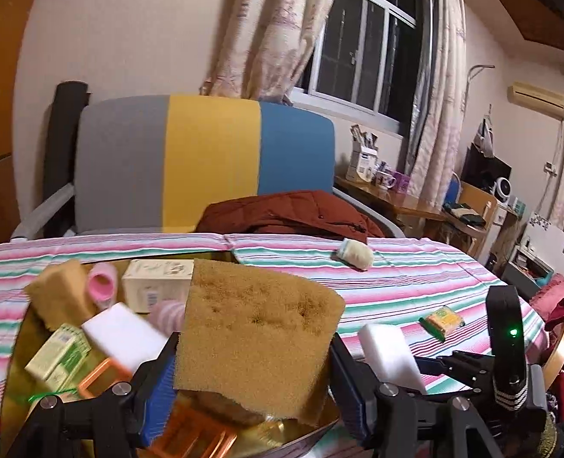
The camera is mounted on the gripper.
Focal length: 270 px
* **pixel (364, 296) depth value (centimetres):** 43
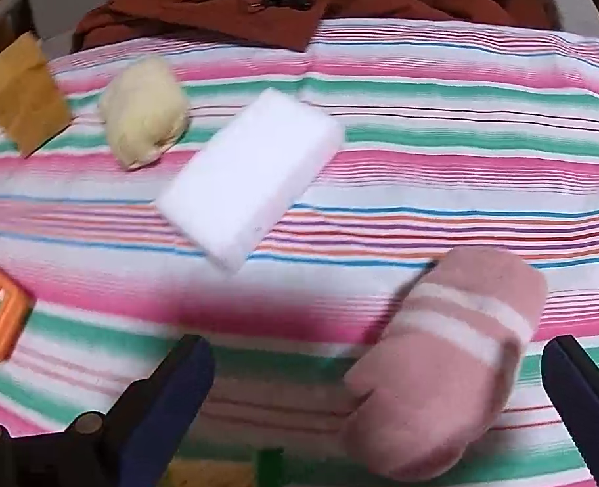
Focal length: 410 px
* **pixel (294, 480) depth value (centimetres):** 15
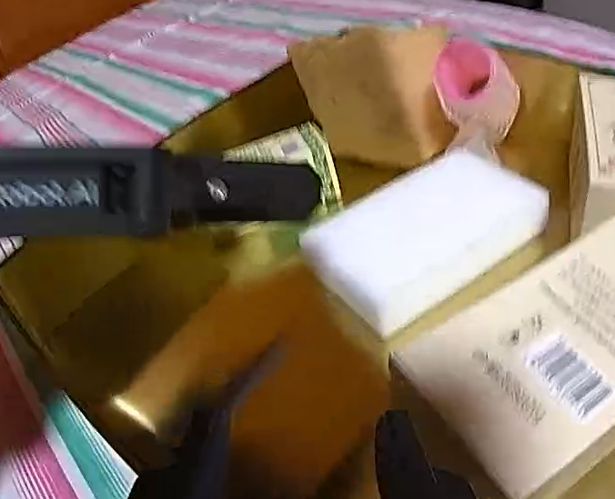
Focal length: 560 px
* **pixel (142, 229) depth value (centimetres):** 11
